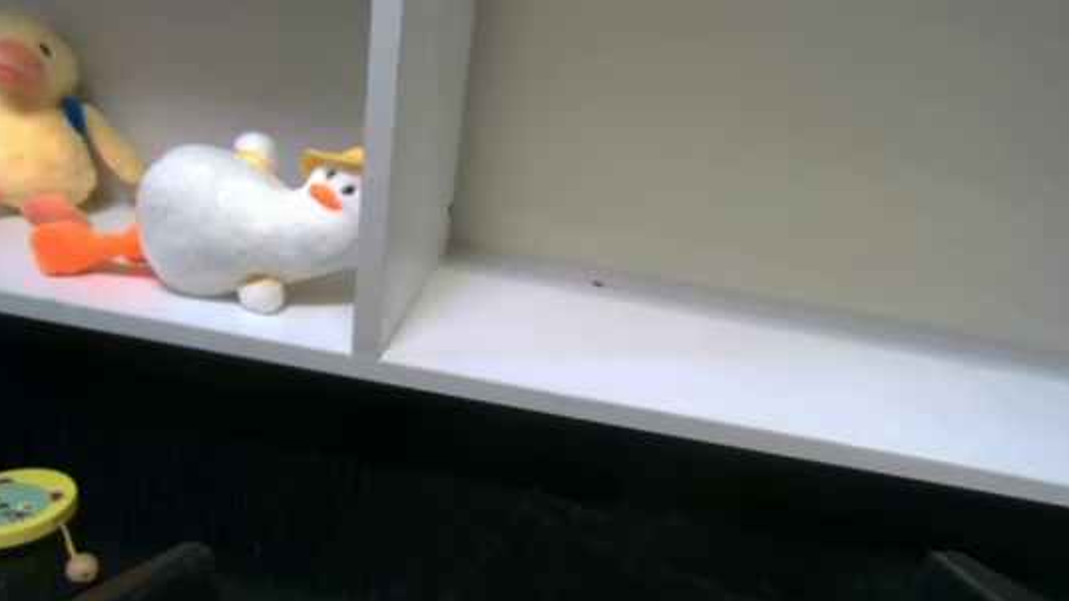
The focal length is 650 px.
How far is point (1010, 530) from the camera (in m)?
0.424
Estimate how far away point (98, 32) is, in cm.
40.8
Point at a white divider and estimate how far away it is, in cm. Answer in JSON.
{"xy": [421, 28], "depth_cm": 28.1}
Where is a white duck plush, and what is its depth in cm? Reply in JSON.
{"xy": [239, 235], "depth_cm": 31.4}
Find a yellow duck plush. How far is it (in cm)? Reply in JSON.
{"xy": [30, 128], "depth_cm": 37.7}
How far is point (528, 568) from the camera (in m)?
0.330
